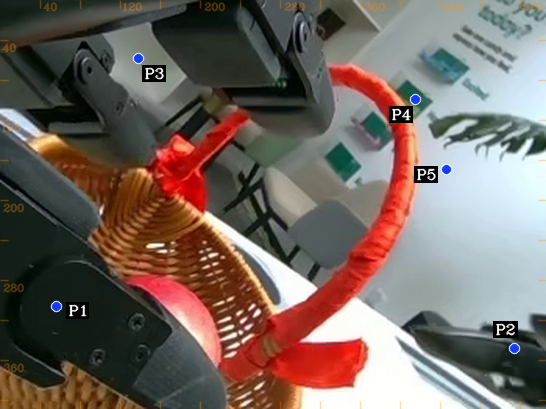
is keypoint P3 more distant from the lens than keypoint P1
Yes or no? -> yes
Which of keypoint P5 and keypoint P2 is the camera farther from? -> keypoint P5
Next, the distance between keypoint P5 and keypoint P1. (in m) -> 3.42 metres
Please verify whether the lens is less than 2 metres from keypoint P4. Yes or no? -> no
